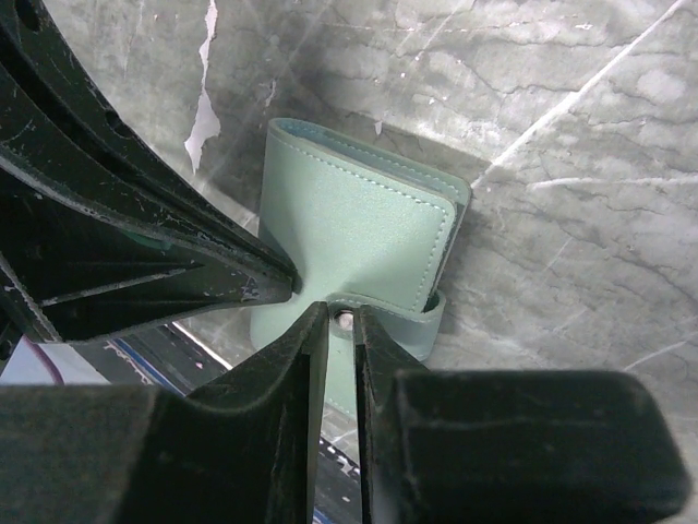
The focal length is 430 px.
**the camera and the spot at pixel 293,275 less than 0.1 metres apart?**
no

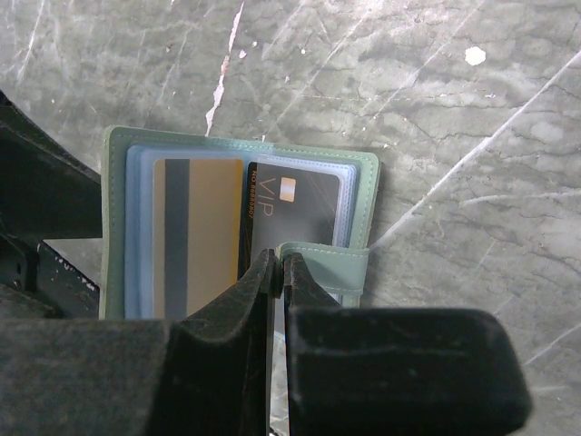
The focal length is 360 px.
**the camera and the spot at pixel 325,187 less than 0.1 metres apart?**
no

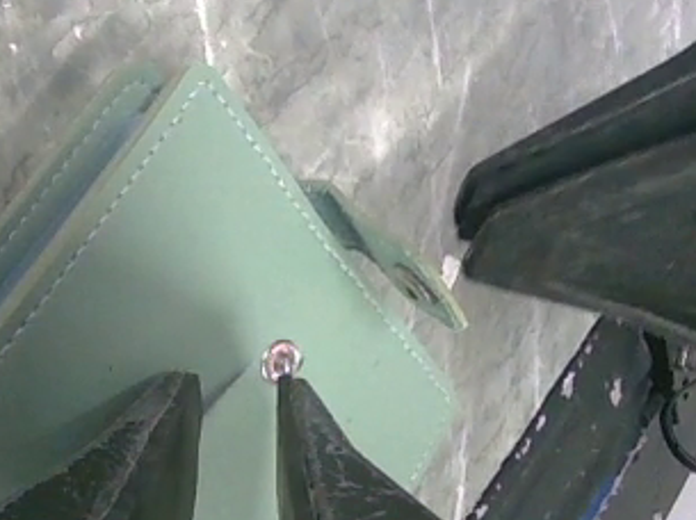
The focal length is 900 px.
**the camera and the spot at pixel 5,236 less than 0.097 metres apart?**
no

